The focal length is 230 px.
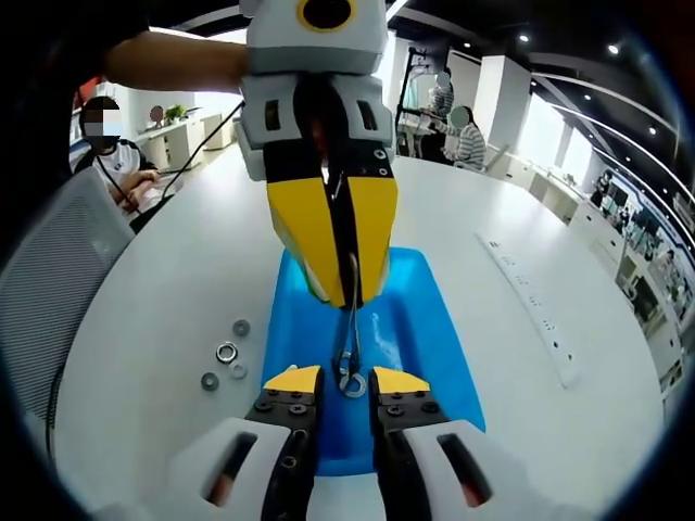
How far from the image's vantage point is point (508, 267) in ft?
0.959

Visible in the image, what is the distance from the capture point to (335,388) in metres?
0.151

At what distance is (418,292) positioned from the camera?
0.630 feet

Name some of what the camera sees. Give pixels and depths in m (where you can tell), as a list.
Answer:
- tweezers (350, 314)
- blue container (422, 337): 0.174 m

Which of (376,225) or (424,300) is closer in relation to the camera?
(376,225)

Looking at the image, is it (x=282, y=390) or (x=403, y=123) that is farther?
(x=403, y=123)

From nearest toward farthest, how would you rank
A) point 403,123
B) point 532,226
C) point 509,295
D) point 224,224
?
point 509,295 < point 224,224 < point 532,226 < point 403,123

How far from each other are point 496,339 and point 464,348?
0.155 feet

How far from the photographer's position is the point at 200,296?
0.196m

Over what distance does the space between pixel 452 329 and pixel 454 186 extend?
1.684 feet

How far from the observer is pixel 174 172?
243.1cm

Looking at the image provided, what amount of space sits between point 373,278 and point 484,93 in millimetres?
4585

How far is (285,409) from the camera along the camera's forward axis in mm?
72

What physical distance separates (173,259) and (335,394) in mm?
246

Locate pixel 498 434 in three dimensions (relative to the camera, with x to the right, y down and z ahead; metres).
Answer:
(0.125, 0.141, 0.120)

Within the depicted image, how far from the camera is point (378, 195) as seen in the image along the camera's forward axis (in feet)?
0.276

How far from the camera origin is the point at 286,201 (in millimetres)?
75

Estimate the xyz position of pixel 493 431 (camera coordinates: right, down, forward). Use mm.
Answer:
(120, 137, 123)
